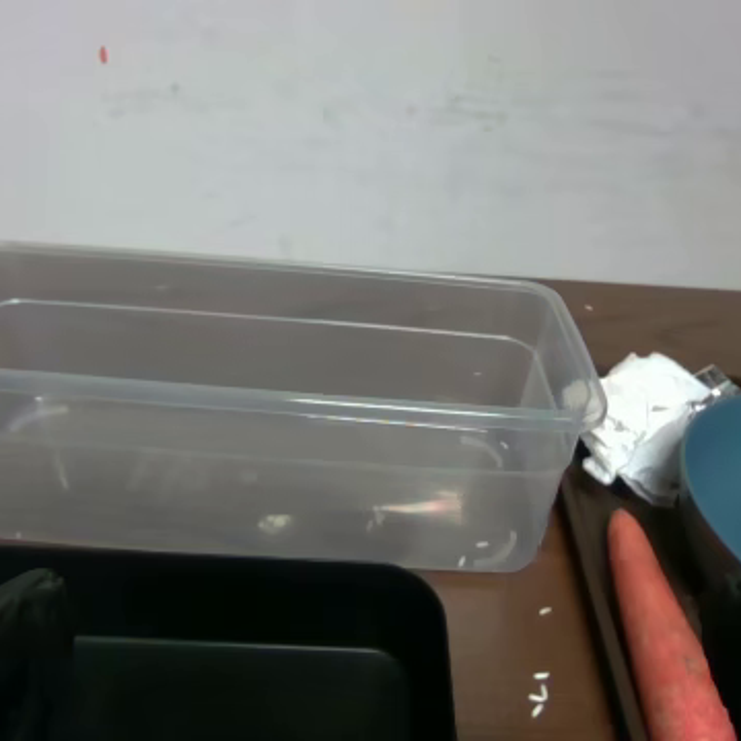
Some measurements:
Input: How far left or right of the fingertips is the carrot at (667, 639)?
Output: 10.7 centimetres right.
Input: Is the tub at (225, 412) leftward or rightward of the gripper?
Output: Left.
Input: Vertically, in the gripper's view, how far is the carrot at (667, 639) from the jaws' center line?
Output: 13.5 centimetres down.
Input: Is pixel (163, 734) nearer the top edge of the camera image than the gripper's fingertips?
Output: No.
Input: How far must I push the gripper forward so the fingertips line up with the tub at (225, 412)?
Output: Approx. 15.1 centimetres.
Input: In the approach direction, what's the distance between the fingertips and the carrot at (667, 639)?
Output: Approx. 11.6 centimetres.
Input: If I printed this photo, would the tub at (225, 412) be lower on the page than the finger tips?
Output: No.
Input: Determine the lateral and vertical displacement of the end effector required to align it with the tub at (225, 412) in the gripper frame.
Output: 6.4 centimetres left, 5.4 centimetres down.
